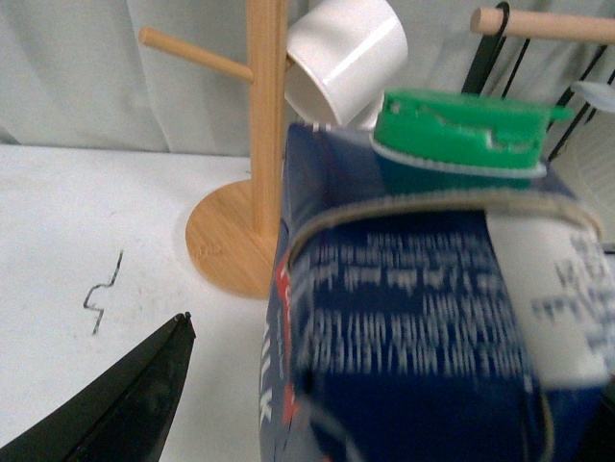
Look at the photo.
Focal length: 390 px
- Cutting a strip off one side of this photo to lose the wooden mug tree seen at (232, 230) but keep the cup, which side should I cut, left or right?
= left
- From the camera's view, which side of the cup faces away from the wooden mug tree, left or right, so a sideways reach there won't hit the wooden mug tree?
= right
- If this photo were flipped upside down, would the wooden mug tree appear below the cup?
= no
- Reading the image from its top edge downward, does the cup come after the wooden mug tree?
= no
